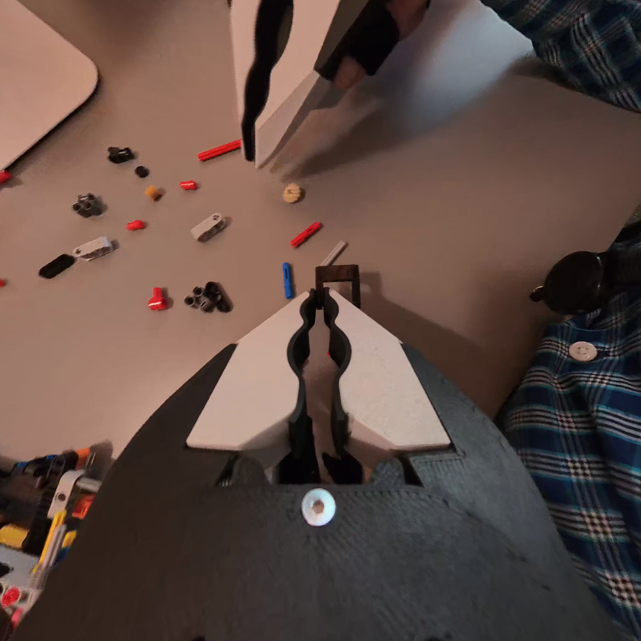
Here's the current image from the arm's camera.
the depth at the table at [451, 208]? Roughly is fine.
18 centimeters

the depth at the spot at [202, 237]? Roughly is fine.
18 centimeters

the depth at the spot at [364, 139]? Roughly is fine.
20 centimeters

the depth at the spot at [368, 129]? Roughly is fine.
20 centimeters

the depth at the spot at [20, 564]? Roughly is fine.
13 centimeters

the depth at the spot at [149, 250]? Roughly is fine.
19 centimeters

